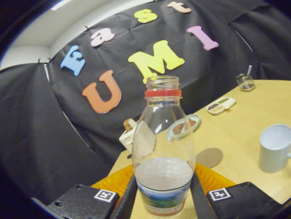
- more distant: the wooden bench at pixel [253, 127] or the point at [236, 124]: the point at [236, 124]
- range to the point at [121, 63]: 0.837m
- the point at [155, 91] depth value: 0.090m
